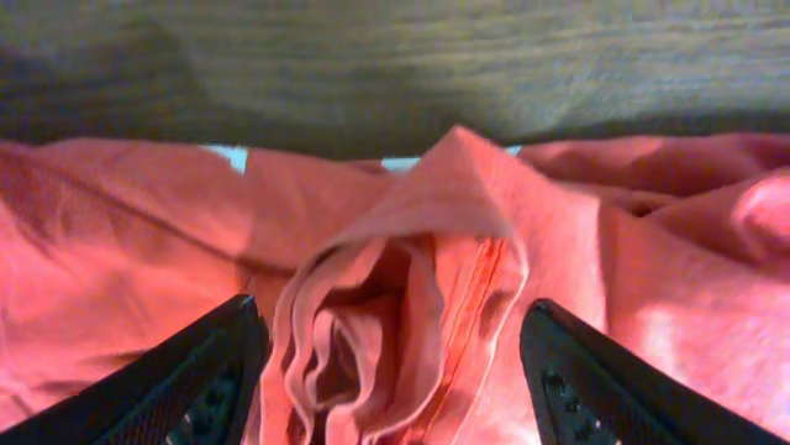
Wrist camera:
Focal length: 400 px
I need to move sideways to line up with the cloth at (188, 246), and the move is 0.070 meters left.
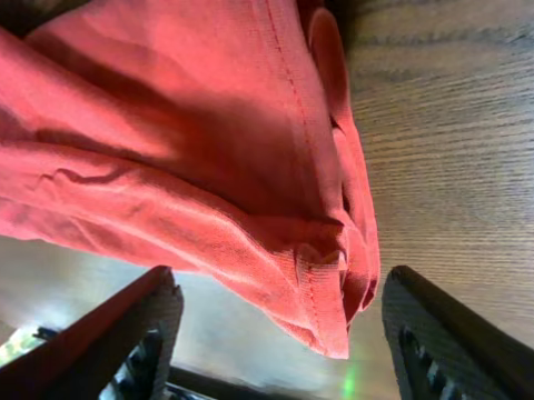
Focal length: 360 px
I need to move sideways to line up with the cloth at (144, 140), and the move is 0.054 meters left.
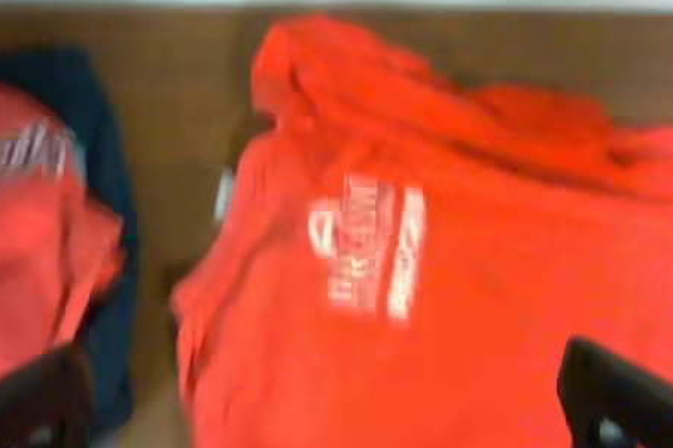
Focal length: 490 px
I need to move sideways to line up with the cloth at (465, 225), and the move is 0.110 meters right.
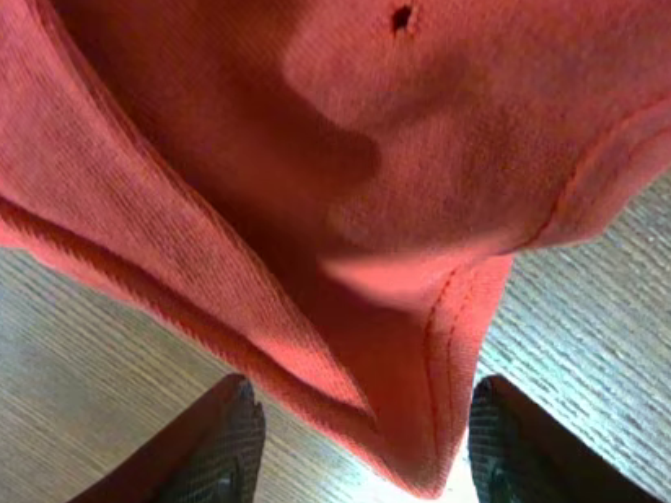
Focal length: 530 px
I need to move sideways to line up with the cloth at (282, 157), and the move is 0.013 meters left.
